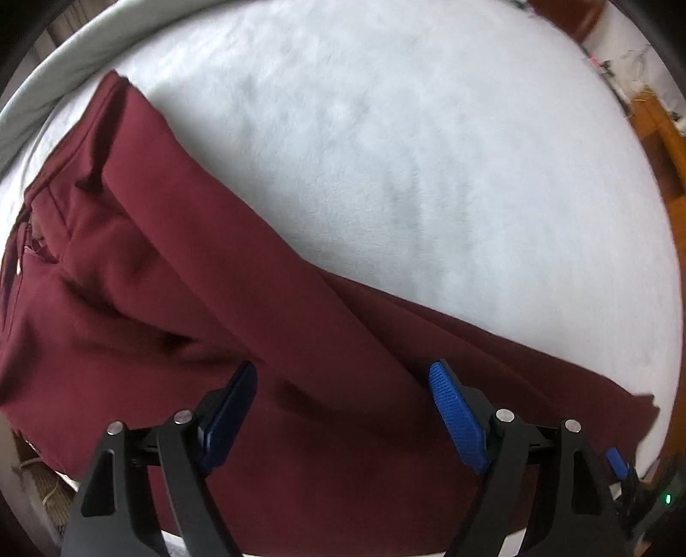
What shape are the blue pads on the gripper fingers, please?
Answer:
They are elongated, with rounded ends.
Need depth of point (558, 199) from the camera.
Answer:
204 mm
Depth comparison between point (366, 187) and the pants @ (215, 300): which is farther?
Answer:
point (366, 187)
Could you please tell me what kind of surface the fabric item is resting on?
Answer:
It is resting on a plain, pale, whitish-grey surface.
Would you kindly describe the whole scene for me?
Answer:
A dark red garment, which looks like a pair of pants, is spread with folds across a pale surface. Two black gripper fingers with blue pads reach in from the bottom of the view. Some brown, wooden-looking furniture is partly visible at the right edge.
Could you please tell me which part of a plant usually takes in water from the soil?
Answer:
The roots usually take in water from the soil.
